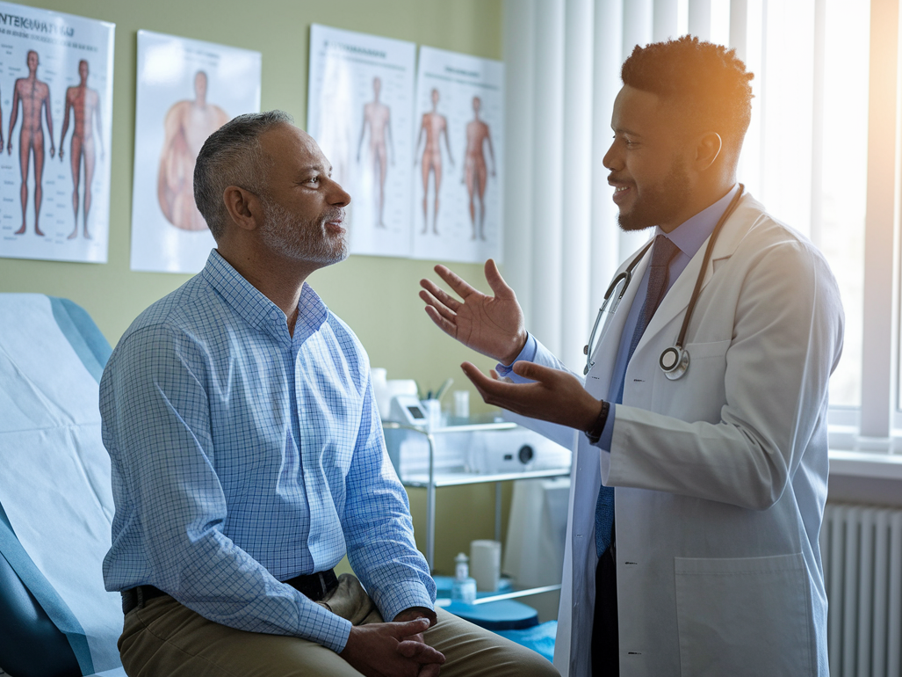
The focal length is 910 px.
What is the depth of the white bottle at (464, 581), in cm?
268.0
